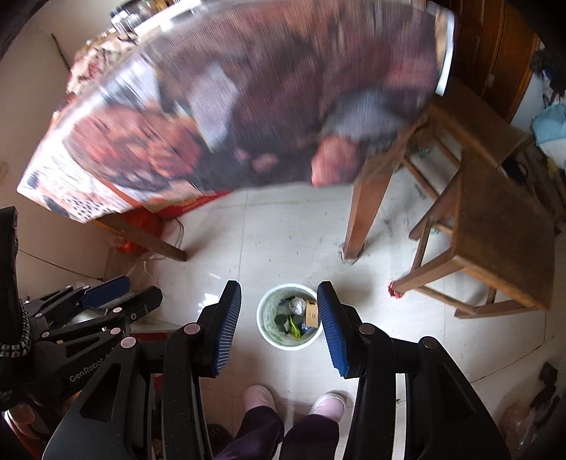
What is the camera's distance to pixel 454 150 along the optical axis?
2.247 ft

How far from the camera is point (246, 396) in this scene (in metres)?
0.594

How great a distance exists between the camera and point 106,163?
0.205 metres

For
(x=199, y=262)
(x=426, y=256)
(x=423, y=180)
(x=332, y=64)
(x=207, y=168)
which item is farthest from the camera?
(x=199, y=262)

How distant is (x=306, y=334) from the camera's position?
606mm

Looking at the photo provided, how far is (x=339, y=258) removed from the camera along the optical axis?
73.8 centimetres

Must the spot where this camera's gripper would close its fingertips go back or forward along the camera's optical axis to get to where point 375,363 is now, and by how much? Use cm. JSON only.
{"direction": "back", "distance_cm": 7.1}

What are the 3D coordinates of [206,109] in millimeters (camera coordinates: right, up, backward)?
(-58, 103, -153)

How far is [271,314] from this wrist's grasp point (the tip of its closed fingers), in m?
0.554

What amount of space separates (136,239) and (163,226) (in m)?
0.365

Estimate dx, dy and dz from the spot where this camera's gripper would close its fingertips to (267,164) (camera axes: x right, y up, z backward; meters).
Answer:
(-0.011, 0.111, -0.097)

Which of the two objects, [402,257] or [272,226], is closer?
[402,257]

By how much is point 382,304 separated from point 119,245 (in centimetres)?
107.1

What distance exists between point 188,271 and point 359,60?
90.2cm

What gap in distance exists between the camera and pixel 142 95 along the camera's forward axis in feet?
0.420

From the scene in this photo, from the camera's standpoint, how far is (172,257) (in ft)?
2.637

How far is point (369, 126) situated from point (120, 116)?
0.752 feet

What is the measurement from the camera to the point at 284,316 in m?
0.655

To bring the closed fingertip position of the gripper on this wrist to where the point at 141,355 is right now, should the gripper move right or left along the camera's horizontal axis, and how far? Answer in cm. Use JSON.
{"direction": "left", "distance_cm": 5.2}

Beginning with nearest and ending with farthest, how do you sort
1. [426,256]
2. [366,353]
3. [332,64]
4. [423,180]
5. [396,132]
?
[366,353]
[332,64]
[396,132]
[423,180]
[426,256]

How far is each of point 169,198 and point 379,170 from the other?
0.289 metres

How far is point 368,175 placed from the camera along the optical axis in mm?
228

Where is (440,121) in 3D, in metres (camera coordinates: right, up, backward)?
(0.415, 0.284, -0.381)

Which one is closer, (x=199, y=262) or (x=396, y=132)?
(x=396, y=132)

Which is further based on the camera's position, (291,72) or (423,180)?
(423,180)

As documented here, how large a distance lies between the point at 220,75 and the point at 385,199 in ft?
2.616

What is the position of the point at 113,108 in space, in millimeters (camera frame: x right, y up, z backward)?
(-148, 114, -132)
